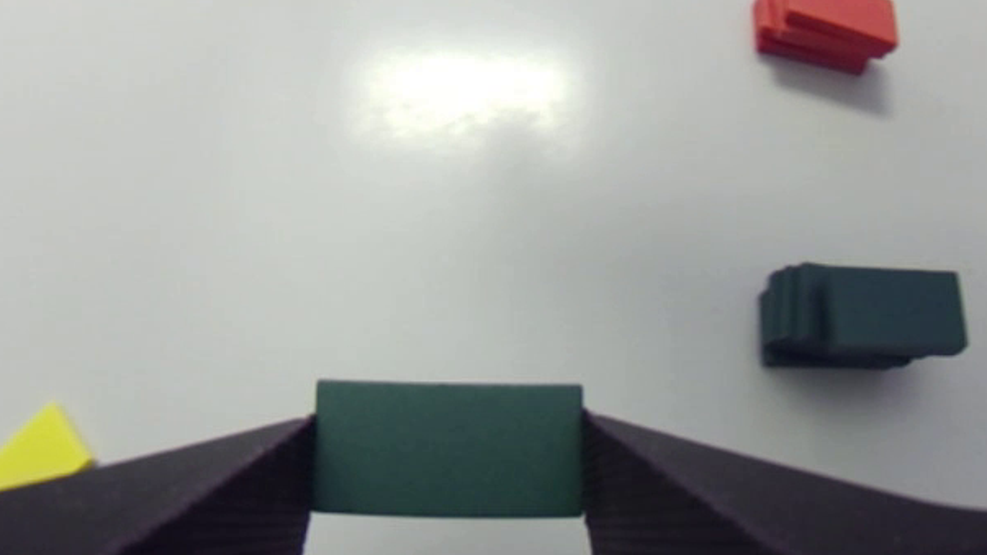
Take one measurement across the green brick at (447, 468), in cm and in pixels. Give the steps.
Actual size ≈ 2.8 cm
Opposite edges: (446, 518), (449, 384)
Apparent size = √((449 − 446)² + (518 − 384)²) = 134 px
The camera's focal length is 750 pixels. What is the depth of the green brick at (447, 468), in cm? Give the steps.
Depth = focal length × actual size ÷ apparent size = 750 × 2.8 ÷ 134 = 15.7 cm
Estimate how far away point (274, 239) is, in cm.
21.1
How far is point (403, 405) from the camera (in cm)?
14.8
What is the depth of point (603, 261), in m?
0.205
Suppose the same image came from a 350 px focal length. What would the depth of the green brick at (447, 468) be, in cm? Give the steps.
Depth = focal length × actual size ÷ apparent size = 350 × 2.8 ÷ 134 = 7.3 cm
